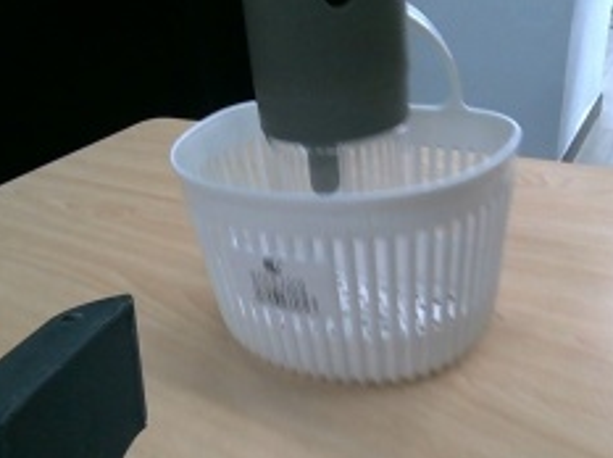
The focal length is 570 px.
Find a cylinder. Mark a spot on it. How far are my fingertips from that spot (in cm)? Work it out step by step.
Where the fingertips would meet: at (386, 322), depth ~ 11.2 cm
Cylinder: at (327, 46), depth ~ 19.2 cm
Ahead = object depth - fingertip depth = 19.2 - 11.2 = 8.0 cm
Right of the fingertips ~ -1.3 cm
Down from the fingertips ~ -8.8 cm
Straight-line distance = sqrt(ahead**2 + right**2 + down**2) = sqrt(8.0**2 + (-1.3)**2 + (-8.8)**2) = 12.0 cm
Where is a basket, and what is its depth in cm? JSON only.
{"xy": [364, 251], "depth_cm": 22.5}
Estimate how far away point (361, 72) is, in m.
0.199
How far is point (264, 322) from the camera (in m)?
0.264
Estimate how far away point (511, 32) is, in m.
1.675
